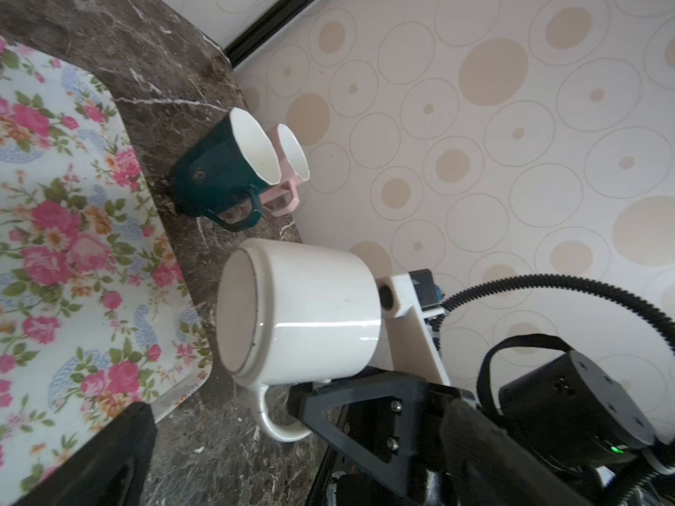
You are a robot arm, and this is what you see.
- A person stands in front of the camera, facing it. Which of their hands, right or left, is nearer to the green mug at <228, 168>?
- Right
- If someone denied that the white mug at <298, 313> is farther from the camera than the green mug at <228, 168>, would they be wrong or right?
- Right
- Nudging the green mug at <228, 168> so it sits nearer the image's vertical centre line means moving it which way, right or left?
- Right
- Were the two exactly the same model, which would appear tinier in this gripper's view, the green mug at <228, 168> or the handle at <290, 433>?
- The green mug
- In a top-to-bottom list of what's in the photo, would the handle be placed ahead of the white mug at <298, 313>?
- No
